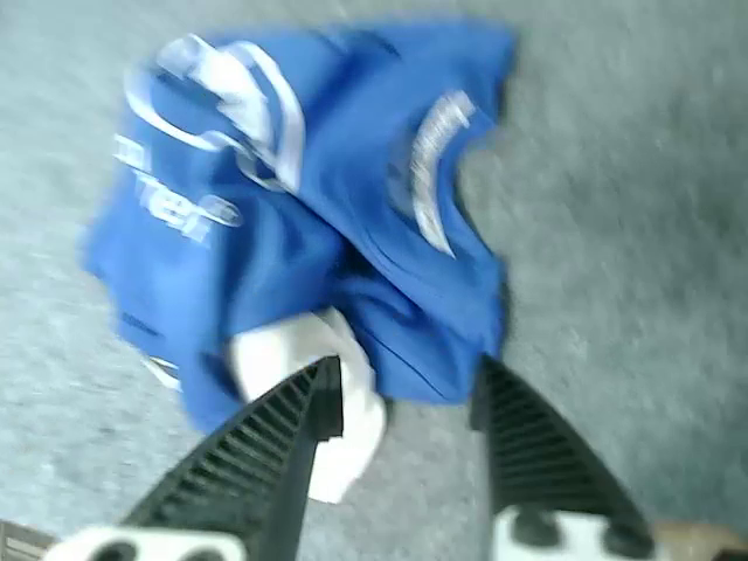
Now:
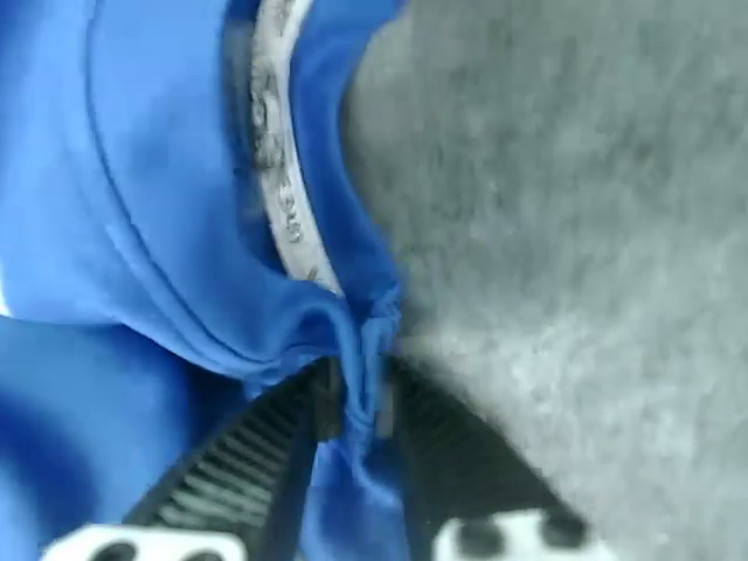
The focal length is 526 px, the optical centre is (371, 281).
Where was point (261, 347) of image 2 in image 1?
[376, 227]
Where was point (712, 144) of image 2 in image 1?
[612, 187]
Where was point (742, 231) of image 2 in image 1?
[626, 235]
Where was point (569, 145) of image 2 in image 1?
[543, 176]
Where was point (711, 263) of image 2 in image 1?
[608, 249]
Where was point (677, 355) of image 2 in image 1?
[586, 298]
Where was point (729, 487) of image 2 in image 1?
[611, 392]
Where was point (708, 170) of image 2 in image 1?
[610, 200]
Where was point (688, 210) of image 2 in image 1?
[598, 219]
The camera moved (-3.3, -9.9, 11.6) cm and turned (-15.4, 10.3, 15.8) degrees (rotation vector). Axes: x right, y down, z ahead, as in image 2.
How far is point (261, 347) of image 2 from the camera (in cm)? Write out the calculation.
Match in image 1: (376, 227)
Lens distortion: small
Without the rotation = (376, 227) rotated by (15.4, -10.3, -15.8) degrees = (241, 90)
Disparity in y = 90 - 347 = -257 px
Pixels from centre = 90 - 281 = -191 px
Depth = (focal length · move down - pixels from centre · move ahead) / disparity = (526 · (-9.9) - (-191) · 11.6) / (-257) = (-5207.4 - (-2215.6)) / (-257) = -2991.8 / (-257) = 11.6 cm
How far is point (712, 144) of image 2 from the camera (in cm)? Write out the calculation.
Match in image 1: (612, 187)
Lens distortion: small
Without the rotation = (612, 187) rotated by (15.4, -10.3, -15.8) degrees = (469, -12)
Disparity in x = 469 - 712 = -243 px
Pixels from centre = 469 - 371 = 98 px
Depth = (focal length · move right - pixels from centre · move ahead) / disparity = (526 · (-3.3) - 98 · 11.6) / (-243) = (-1735.8 - 1136.8) / (-243) = -2872.6 / (-243) = 11.8 cm
